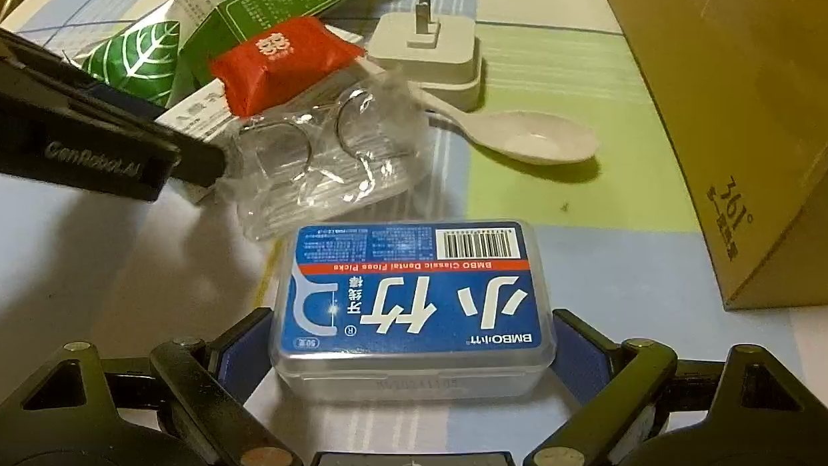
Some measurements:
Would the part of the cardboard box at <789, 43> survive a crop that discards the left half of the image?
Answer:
yes
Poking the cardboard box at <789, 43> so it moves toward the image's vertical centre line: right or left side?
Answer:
right
